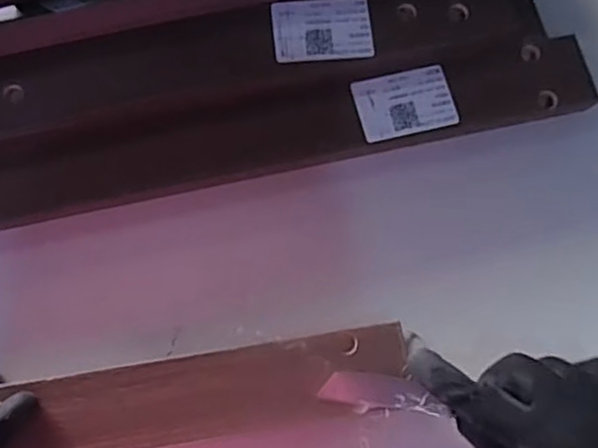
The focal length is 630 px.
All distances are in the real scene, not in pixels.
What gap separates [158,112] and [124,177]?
45 millimetres

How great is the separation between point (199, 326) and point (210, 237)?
0.173ft

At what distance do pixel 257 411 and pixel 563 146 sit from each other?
262 millimetres

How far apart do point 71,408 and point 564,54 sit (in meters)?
0.368

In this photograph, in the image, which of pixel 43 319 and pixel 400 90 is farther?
pixel 400 90

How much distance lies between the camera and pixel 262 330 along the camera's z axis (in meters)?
0.363

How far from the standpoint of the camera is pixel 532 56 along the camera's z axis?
1.380 feet

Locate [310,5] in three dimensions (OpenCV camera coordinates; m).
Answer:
(0.005, -0.135, 0.382)

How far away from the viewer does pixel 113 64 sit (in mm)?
357

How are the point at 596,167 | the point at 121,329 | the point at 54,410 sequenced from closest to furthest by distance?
the point at 54,410
the point at 121,329
the point at 596,167

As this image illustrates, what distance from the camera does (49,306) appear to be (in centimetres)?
36.5

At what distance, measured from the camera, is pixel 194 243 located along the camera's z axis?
14.82 inches

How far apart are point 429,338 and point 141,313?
0.566 ft

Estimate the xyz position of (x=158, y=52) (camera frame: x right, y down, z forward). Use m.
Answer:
(-0.085, -0.104, 0.363)

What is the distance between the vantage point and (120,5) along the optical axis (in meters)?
0.355

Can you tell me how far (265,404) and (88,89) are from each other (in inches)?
8.25

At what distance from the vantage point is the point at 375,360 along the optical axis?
36.9cm

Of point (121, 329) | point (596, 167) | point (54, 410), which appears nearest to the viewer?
point (54, 410)

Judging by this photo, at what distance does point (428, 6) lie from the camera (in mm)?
394

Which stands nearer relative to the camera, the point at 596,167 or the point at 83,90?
the point at 83,90

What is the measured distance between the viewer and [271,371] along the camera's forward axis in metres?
0.357

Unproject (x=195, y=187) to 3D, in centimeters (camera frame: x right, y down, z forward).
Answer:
(-6.6, -2.4, 38.2)

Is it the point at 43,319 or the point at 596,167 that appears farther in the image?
the point at 596,167
